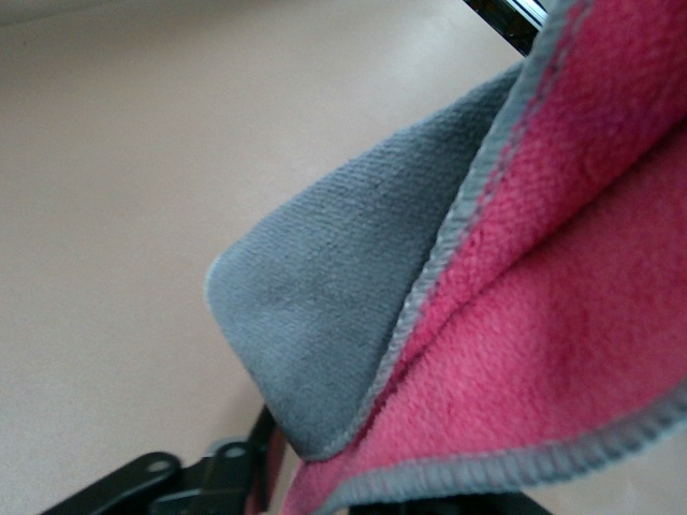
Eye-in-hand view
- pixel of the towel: (x=323, y=311)
